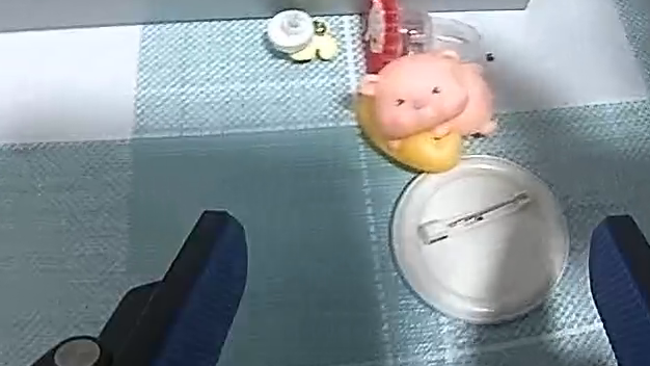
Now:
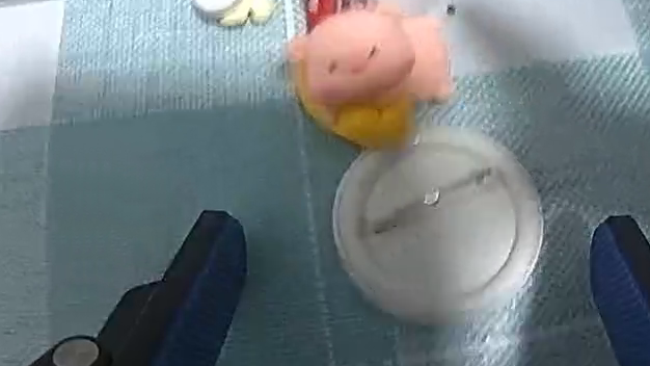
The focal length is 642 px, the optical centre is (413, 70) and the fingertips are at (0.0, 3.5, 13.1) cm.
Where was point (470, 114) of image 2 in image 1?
[508, 147]
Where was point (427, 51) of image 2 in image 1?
[477, 92]
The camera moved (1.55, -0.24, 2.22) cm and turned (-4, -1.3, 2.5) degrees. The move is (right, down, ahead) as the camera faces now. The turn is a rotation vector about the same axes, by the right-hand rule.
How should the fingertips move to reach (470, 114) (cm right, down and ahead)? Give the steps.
Match in image 1: (508, 147)
Lens distortion: small
Without the rotation = (508, 147) rotated by (4, 1.3, -2.5) degrees = (525, 98)
Disparity in x = 525 - 470 = 55 px
Pixels from centre = 525 - 413 = 112 px
Depth = (focal length * move right - pixels from centre * move ahead) / disparity = (642 * 1.55 - 112 * 2.22) / 55 = (995.1 - 248.64) / 55 = 746.46 / 55 = 13.6 cm
Right of the camera = (x - centre x) * depth / focal length = (470 - 413) * 13.6 / 642 = 1.2 cm
Down from the camera = (y - centre y) * depth / focal length = (114 - 70) * 13.6 / 642 = 0.9 cm
Offset = (right, down, depth) - fingertips = (1.2, 0.9, 13.6) - (0.0, 3.5, 13.1) = (1.2, -2.6, 0.5) cm
Is that point where the fingertips would close? no
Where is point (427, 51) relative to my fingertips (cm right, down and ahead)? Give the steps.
Match in image 1: (477, 92)
Lens distortion: small
Without the rotation = (477, 92) rotated by (4, 1.3, -2.5) degrees = (492, 44)
Disparity in x = 492 - 427 = 65 px
Pixels from centre = 492 - 413 = 79 px
Depth = (focal length * move right - pixels from centre * move ahead) / disparity = (642 * 1.55 - 79 * 2.22) / 65 = (995.1 - 175.38) / 65 = 819.72 / 65 = 12.6 cm
Right of the camera = (x - centre x) * depth / focal length = (427 - 413) * 12.6 / 642 = 0.3 cm
Down from the camera = (y - centre y) * depth / focal length = (51 - 70) * 12.6 / 642 = -0.4 cm
Offset = (right, down, depth) - fingertips = (0.3, -0.4, 12.6) - (0.0, 3.5, 13.1) = (0.3, -3.9, -0.5) cm
Is that point where the fingertips would close? no
